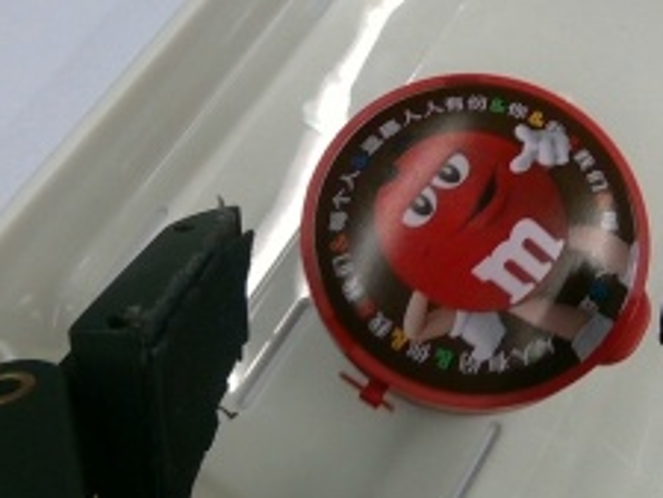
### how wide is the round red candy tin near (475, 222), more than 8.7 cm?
no

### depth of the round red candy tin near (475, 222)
roughly 11.4 cm

